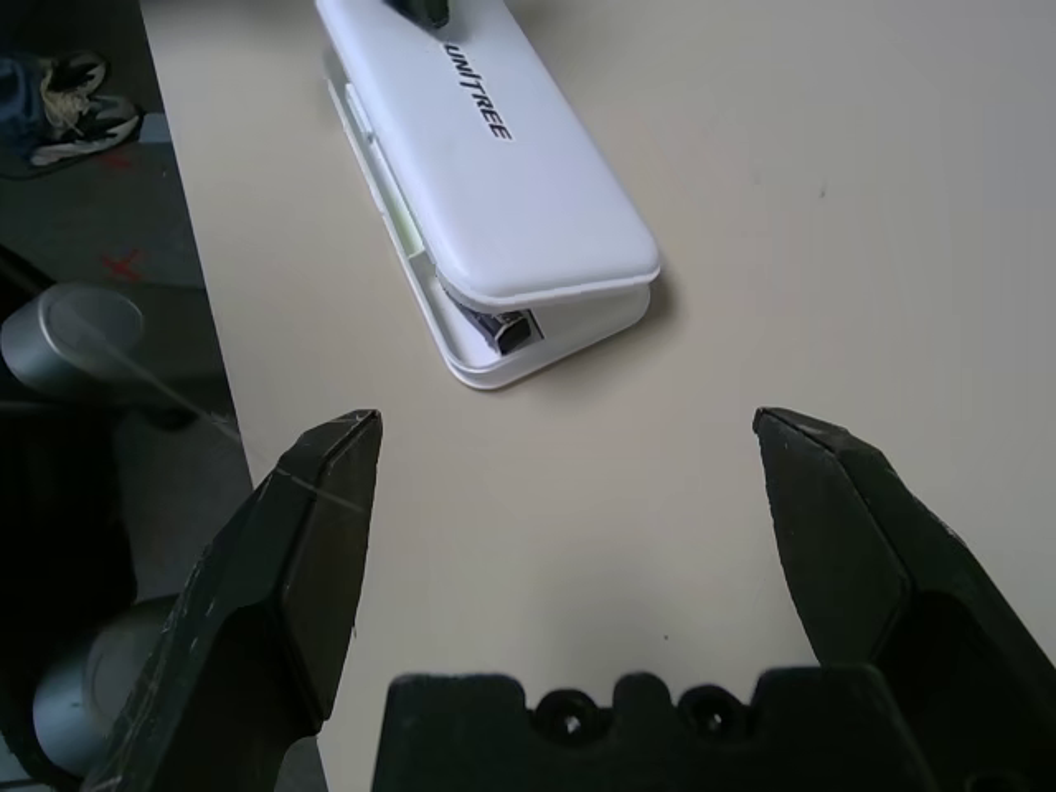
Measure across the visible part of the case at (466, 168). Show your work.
Real size ≈ 9.4 cm
Opposite edges: (379, 207), (578, 120)
Apparent size = √((578 − 379)² + (207 − 120)²) = 217 px
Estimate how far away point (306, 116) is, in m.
0.316
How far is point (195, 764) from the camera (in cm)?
6.5
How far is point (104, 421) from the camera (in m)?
0.449
